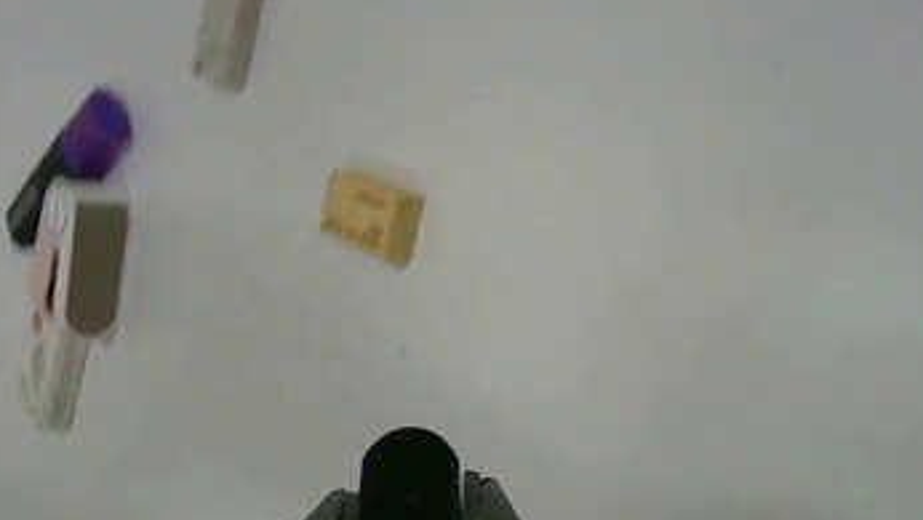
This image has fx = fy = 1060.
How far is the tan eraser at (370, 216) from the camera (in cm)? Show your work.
Actual size ≈ 2.5 cm
Edges: (355, 249), (388, 179)
Size in the image = √((388 − 355)² + (249 − 179)²) = 77 px
Distance from the camera = focal length × actual size / size in the image = 1060 × 2.5 / 77 = 34.4 cm
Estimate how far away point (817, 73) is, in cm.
24.2
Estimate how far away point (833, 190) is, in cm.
24.1
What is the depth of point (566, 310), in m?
0.295
